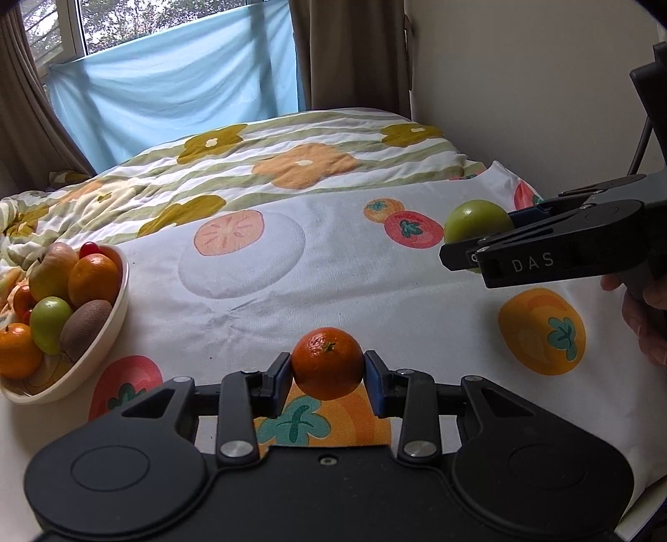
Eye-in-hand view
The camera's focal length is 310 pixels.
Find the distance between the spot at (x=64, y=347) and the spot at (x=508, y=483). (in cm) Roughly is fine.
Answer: 28 cm
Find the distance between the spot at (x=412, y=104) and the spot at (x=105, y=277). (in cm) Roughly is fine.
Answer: 148 cm
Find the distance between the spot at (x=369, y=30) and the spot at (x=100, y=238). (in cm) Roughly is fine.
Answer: 136 cm
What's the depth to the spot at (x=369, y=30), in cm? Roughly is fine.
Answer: 103 cm
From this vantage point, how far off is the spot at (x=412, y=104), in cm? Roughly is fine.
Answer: 126 cm
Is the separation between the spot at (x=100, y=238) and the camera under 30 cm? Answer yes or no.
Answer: no
